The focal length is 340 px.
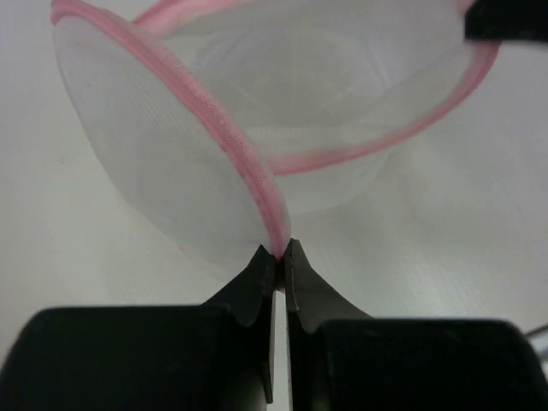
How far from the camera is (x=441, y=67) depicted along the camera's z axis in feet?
0.951

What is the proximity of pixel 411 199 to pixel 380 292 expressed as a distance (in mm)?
80

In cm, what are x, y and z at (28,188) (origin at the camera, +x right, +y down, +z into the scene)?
(-22.1, -1.5, 29.3)

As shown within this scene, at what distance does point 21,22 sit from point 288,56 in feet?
0.852

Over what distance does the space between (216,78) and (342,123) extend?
0.386 feet

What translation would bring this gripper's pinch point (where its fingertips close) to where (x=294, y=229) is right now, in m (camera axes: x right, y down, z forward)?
(0.013, 0.001, 0.127)

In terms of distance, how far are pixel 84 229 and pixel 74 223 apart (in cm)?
1.1

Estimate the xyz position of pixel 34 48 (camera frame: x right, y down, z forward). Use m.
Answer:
(-0.231, -0.149, 0.314)

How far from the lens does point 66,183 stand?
292mm

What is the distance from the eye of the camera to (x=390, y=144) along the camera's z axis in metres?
0.282

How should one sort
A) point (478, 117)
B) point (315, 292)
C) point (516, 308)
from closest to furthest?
1. point (315, 292)
2. point (516, 308)
3. point (478, 117)

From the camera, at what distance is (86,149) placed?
0.296 meters

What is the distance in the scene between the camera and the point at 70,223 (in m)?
0.286

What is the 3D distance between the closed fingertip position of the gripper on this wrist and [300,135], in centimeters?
15.7

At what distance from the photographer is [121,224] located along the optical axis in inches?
11.18

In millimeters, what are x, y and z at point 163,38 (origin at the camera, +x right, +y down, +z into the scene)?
(-102, -150, 297)

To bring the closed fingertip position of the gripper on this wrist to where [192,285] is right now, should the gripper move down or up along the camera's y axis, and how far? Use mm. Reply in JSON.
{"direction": "down", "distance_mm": 46}

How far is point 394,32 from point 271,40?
4.31 inches

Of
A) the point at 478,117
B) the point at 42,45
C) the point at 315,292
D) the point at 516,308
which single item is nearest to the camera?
the point at 315,292

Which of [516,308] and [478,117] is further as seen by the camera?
[478,117]

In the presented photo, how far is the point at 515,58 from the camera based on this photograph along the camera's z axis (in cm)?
28.7

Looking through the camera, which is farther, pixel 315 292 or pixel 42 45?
pixel 42 45

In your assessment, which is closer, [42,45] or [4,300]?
[4,300]

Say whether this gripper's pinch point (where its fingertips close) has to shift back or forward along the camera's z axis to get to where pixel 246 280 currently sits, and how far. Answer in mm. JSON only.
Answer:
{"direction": "back", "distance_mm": 52}

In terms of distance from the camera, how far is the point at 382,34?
0.970 ft

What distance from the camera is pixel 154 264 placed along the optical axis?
0.278 m
